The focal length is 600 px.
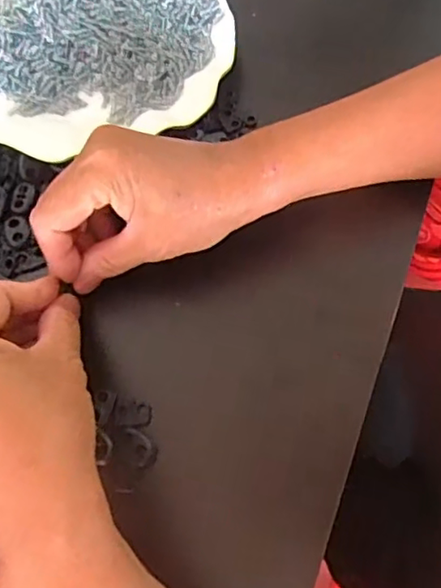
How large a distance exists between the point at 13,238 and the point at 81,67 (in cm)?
13.0

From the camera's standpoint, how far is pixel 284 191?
31.5 cm

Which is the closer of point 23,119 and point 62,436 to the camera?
point 62,436

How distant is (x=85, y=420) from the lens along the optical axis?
28.3 cm

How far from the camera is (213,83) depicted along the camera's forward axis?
0.381 metres

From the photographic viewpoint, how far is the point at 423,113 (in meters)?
0.308

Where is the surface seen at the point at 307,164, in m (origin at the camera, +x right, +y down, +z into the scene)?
(0.047, -0.071, 0.310)

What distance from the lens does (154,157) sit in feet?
1.004

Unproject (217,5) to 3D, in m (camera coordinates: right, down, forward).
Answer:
(-0.001, -0.204, 0.402)

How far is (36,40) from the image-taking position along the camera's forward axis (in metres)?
0.411

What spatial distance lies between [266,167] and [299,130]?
33mm

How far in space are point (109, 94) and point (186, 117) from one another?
6.6 cm

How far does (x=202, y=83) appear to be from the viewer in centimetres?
38.4

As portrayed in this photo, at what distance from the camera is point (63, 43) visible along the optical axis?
41.1 cm

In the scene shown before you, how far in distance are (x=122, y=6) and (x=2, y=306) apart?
0.232m

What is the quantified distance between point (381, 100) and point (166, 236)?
0.461 feet

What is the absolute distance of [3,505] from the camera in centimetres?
25.9

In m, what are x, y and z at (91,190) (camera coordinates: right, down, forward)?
(-0.061, -0.053, 0.301)

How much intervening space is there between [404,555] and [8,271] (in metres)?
0.346
